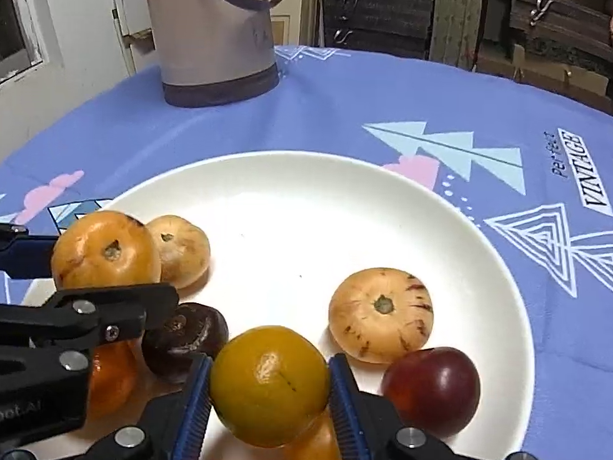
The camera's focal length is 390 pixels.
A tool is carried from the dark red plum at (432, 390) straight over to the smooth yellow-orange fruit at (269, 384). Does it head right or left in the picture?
Left.
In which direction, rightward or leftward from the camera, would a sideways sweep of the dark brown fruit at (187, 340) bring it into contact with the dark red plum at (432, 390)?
Rightward.
